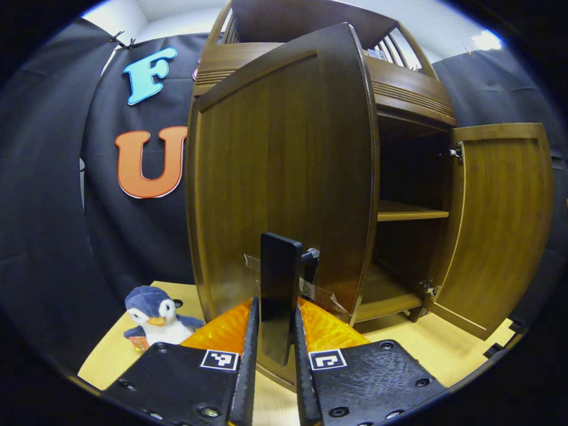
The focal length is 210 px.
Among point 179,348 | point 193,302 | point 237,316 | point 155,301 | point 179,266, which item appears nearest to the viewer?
point 179,348

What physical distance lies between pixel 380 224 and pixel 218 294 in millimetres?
625

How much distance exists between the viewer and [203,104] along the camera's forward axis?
24.7 centimetres

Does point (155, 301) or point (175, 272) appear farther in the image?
point (175, 272)

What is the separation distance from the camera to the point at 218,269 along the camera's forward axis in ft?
0.911

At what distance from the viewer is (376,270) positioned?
65.6cm

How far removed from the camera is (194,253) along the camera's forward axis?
1.039 ft

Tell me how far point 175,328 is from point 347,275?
38.2 centimetres

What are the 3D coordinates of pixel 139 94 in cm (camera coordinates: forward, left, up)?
(55.6, 60.2, 56.4)

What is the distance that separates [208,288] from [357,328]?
1.327 feet

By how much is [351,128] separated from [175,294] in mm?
778

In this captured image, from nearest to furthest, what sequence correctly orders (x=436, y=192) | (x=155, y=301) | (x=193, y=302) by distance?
(x=155, y=301), (x=436, y=192), (x=193, y=302)

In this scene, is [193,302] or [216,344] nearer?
[216,344]

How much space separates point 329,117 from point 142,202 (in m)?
0.776

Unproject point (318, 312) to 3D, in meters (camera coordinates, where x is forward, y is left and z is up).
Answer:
(0.106, -0.021, -0.066)

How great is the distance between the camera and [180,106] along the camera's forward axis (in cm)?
62.3

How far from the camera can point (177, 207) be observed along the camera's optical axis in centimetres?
68.3

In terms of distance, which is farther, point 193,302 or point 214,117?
point 193,302

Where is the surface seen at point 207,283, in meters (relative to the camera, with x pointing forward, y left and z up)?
(0.318, 0.131, -0.139)

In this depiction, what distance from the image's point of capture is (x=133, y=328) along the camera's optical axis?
26.5 cm

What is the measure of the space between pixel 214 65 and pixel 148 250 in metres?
0.760

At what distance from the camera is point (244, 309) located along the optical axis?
0.374 ft

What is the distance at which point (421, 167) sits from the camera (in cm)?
45.5
